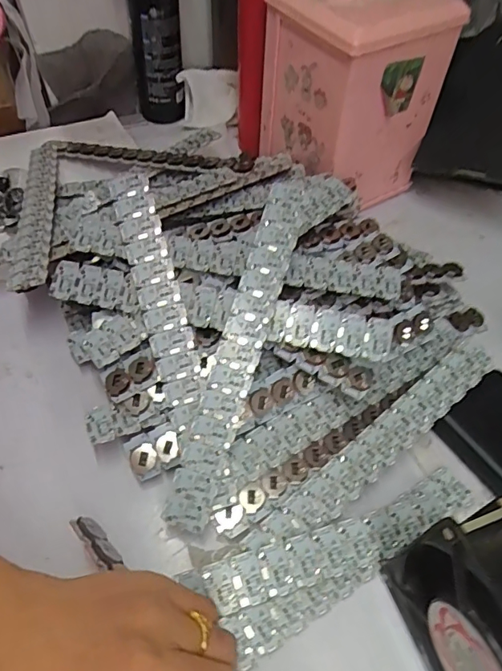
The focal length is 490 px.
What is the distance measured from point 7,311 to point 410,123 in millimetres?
408

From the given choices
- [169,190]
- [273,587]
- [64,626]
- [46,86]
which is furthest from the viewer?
[46,86]

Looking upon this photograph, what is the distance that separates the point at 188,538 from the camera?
0.32 metres

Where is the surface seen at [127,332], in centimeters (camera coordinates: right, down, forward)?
(-9.1, -0.2, 35.7)

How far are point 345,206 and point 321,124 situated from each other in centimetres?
8.2

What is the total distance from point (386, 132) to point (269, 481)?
336 mm

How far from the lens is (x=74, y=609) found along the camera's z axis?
21.9cm

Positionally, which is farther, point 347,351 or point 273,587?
point 347,351

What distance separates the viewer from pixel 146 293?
35.6cm

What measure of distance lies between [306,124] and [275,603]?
398 mm

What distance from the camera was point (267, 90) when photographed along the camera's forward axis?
488mm

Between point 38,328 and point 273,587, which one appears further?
point 38,328

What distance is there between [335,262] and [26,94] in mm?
495

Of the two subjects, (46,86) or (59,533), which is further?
(46,86)

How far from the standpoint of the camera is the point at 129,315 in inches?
14.30

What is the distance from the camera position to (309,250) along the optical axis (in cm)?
40.5

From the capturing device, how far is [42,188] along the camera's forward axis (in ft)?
1.58

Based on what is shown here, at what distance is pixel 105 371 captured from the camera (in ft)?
1.15

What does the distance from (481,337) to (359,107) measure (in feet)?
0.74

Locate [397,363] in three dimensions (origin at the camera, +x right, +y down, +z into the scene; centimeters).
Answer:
(11.6, 2.2, 38.8)

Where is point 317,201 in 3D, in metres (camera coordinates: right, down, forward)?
(0.056, -0.114, 0.418)

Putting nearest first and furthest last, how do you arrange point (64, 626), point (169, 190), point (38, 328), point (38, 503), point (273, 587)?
1. point (64, 626)
2. point (273, 587)
3. point (38, 503)
4. point (38, 328)
5. point (169, 190)

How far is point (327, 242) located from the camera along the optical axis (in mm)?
412
